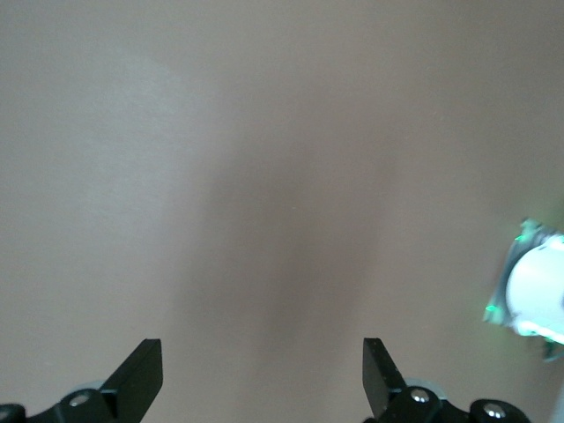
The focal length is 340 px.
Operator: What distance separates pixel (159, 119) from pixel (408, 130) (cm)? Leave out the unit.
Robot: 34.6
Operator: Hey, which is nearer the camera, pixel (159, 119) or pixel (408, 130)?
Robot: pixel (159, 119)
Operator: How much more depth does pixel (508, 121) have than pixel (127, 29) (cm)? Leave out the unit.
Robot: 16.8
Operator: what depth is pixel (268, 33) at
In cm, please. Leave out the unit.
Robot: 42.9
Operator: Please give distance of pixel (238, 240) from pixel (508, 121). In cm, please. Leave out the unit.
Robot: 47.5
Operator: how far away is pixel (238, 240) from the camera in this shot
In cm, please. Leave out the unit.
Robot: 45.1
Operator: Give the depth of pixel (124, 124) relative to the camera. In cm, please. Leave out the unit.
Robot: 39.6
